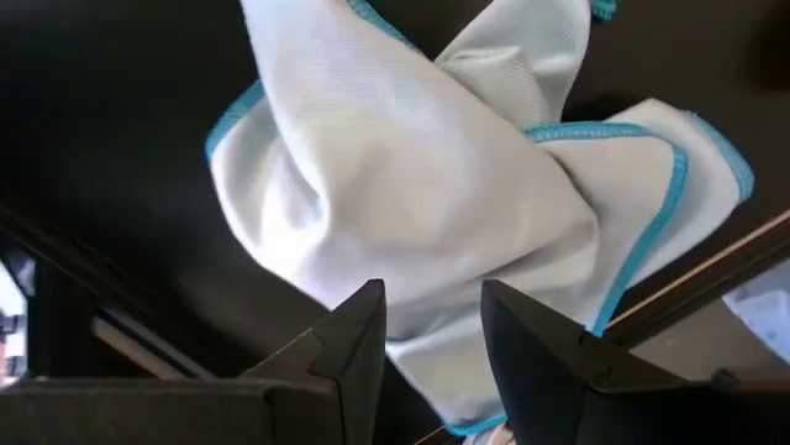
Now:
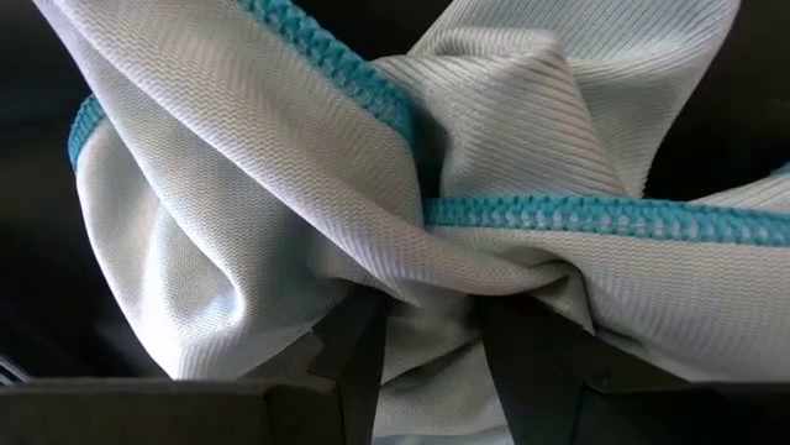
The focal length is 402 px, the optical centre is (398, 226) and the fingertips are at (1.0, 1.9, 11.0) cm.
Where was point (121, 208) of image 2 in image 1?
[247, 174]
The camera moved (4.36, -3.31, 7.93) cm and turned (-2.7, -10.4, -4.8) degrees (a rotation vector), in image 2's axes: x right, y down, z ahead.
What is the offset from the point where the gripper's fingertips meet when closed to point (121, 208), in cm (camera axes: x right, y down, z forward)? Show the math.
Match in image 1: (247, 174)
Lens distortion: small
Corrected for the turn = (247, 174) rotated by (2.7, 10.4, 4.8) degrees = (330, 149)
Disparity in x = 330 - 121 = 209 px
Pixels from centre = 330 - 398 = -68 px
Depth = (focal length * move right - pixels from centre * move ahead) / disparity = (402 * 4.36 - (-68) * 7.93) / 209 = (1752.72 - (-539.24)) / 209 = 2291.96 / 209 = 11.0 cm
Right of the camera = (x - centre x) * depth / focal length = (121 - 398) * 11.0 / 402 = -7.6 cm
Down from the camera = (y - centre y) * depth / focal length = (208 - 226) * 11.0 / 402 = -0.5 cm
Offset = (right, down, depth) - fingertips = (-7.6, -0.5, 11.0) - (1.0, 1.9, 11.0) = (-8.6, -2.4, 0.0) cm
Would closing now pinch that exact spot? no
